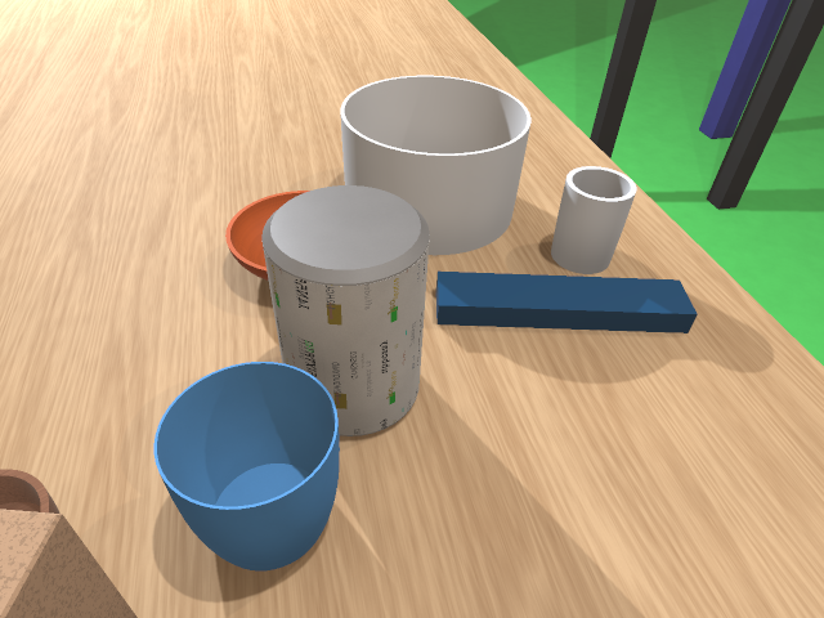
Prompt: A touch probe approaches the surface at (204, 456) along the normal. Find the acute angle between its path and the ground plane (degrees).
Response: roughly 8°

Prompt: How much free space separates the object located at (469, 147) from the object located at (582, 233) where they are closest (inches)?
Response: roughly 1.4 inches

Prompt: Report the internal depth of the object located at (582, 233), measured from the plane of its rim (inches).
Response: roughly 2.1 inches

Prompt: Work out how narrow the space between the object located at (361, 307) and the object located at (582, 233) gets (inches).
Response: roughly 5.7 inches

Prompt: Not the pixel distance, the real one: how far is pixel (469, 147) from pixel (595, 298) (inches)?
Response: roughly 7.8 inches

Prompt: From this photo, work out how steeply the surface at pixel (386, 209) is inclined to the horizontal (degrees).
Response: roughly 0°

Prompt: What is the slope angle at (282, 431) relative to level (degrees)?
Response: roughly 80°

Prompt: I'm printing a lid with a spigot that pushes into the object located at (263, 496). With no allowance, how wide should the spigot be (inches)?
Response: roughly 2.6 inches

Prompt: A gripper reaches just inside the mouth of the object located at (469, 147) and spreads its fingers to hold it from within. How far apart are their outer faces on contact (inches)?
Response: roughly 5.2 inches

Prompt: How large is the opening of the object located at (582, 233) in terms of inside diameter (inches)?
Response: roughly 1.5 inches

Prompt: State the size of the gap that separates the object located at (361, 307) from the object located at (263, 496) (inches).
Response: roughly 0.5 inches

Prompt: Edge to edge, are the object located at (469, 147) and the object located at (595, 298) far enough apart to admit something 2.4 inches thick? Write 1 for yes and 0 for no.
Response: 0

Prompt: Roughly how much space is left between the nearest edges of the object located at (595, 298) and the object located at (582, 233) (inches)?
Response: roughly 0.9 inches

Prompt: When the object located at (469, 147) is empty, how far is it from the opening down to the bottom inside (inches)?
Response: roughly 3.0 inches

